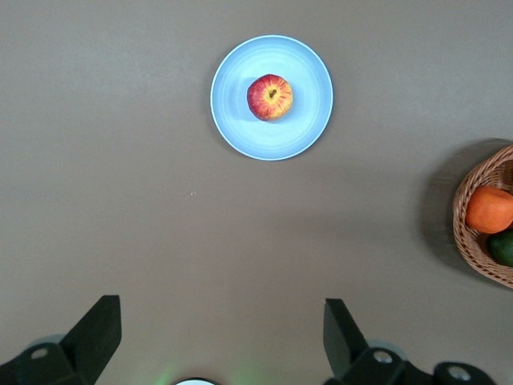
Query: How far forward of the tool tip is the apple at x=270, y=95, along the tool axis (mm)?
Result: Around 366 millimetres to go.
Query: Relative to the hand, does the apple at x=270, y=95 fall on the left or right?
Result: I'm going with right.
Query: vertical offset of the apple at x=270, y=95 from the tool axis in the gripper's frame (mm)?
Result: Move 168 millimetres up.
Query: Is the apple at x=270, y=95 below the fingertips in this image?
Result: No.
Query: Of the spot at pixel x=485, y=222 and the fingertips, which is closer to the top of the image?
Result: The spot at pixel x=485, y=222 is nearer the top of the image than the fingertips.
